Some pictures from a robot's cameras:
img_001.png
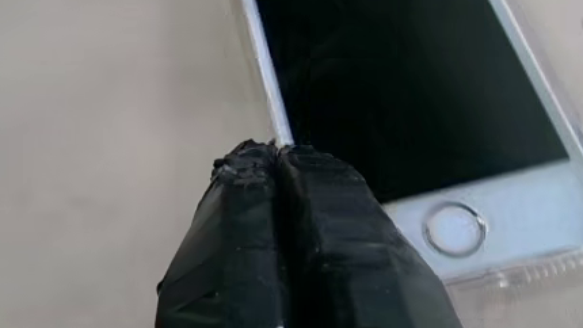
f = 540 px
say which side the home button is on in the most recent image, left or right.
Right.
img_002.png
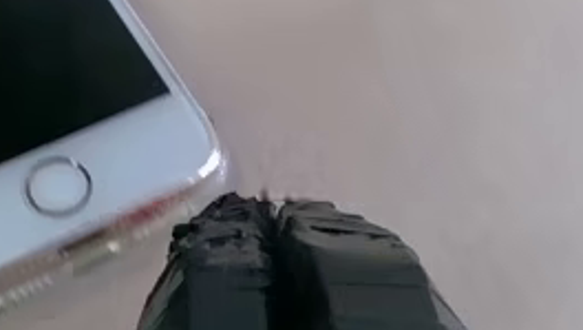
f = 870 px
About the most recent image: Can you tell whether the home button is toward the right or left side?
Left.
